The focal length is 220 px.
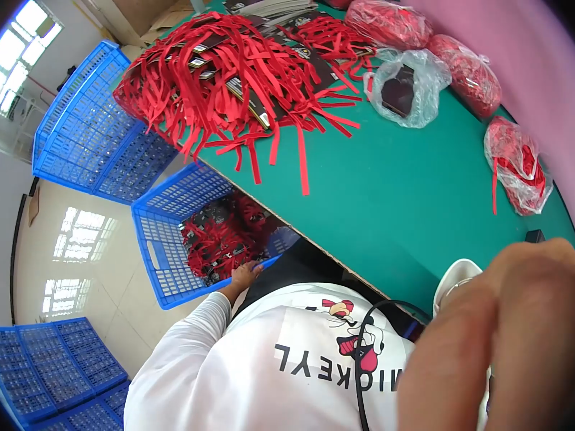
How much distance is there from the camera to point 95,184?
1.146m

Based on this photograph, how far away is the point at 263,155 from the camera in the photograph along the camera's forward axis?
38.5 cm

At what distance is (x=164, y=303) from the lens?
31.34 inches

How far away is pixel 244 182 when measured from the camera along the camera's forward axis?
1.247 ft

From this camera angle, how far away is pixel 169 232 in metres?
1.182

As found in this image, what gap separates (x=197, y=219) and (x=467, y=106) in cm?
136.6

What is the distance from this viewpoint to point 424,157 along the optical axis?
375mm

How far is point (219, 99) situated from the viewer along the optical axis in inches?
14.93

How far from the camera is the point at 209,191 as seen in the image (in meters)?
1.176

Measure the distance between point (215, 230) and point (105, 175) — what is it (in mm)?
975

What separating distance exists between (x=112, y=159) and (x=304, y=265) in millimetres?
1484

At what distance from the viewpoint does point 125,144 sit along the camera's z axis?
1.157m

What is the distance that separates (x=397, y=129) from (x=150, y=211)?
1.173m

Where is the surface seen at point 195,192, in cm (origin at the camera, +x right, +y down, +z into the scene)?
(-49.6, -12.5, 111.1)

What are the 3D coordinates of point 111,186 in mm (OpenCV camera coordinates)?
(-1418, -232, 1341)

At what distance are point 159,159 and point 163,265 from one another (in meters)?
0.950

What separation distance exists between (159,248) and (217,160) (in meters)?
0.840

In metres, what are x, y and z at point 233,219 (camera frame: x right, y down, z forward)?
(-0.270, 0.019, 1.077)
